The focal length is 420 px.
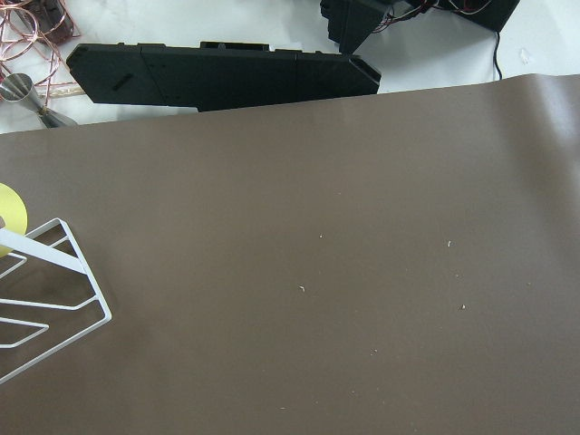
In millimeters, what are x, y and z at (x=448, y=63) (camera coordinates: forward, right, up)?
(674, 252, 250)

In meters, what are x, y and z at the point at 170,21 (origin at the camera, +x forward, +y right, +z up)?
(0.685, -0.194, 0.323)

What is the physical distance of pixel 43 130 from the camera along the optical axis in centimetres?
51.6

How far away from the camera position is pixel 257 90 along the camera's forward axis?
554mm

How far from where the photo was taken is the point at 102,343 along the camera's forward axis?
17.62 inches

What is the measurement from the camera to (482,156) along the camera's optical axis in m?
0.516

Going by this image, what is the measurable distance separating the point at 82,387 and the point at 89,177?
235 millimetres

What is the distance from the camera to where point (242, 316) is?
457 millimetres

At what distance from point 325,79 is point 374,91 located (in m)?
0.069

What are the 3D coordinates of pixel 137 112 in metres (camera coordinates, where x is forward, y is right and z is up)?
(0.636, -0.231, 0.162)

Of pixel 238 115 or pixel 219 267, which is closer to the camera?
pixel 219 267

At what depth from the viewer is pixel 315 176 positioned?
1.658 feet

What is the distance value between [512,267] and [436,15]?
45.2 centimetres

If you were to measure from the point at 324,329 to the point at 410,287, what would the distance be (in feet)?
0.348

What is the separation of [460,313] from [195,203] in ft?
1.061

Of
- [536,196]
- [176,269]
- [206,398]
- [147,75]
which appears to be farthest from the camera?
[147,75]

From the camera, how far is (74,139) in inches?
20.22

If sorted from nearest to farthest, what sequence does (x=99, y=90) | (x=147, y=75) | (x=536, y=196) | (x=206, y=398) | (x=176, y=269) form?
1. (x=206, y=398)
2. (x=176, y=269)
3. (x=536, y=196)
4. (x=147, y=75)
5. (x=99, y=90)

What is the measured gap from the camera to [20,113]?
2.076ft

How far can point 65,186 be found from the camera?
1.630ft

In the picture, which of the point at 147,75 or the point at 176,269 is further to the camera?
the point at 147,75

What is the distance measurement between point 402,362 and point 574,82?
0.426 meters
